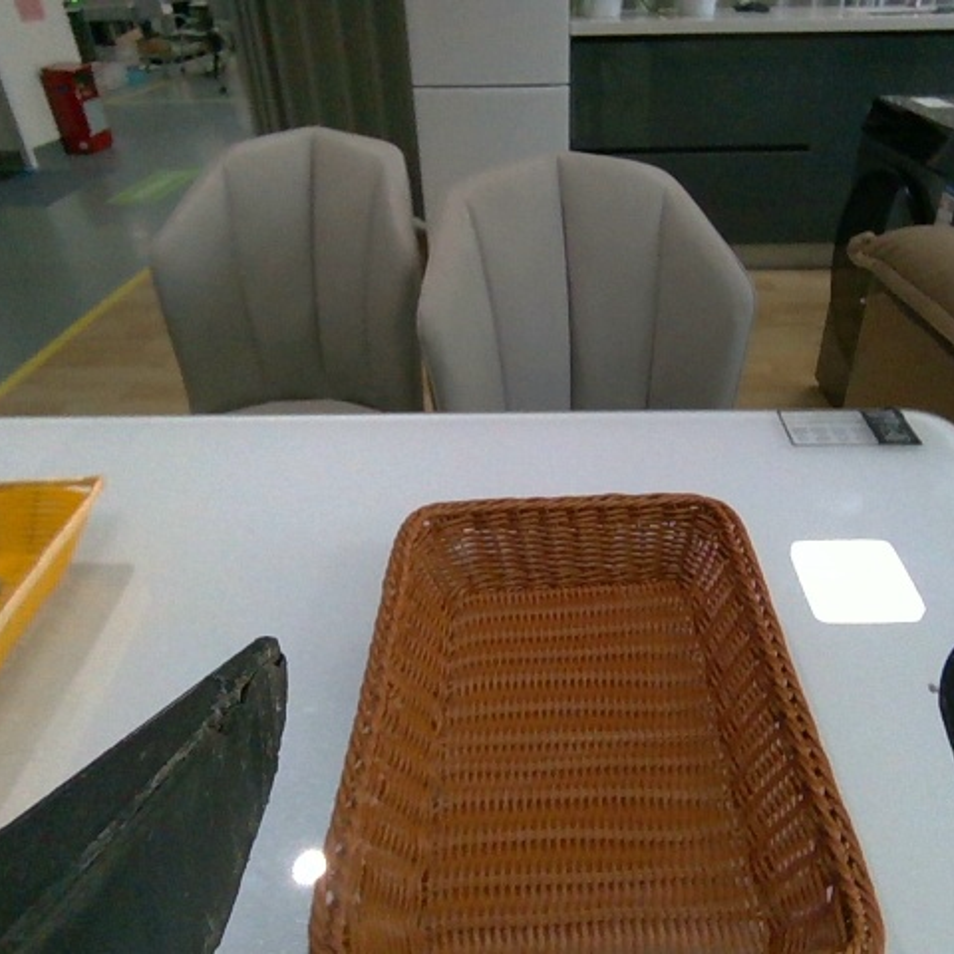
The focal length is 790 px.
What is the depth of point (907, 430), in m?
0.834
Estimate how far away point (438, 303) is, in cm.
97.6
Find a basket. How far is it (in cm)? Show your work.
Position in the image: (585, 764)
Edges: (354, 724), (811, 724)
Size in the image = 811 - 354 = 457 px
Real size: about 24.0 cm
Depth = focal length * real size / size in the image = 790 * 24.0 / 457 = 41.5 cm
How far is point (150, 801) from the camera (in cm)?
7.0
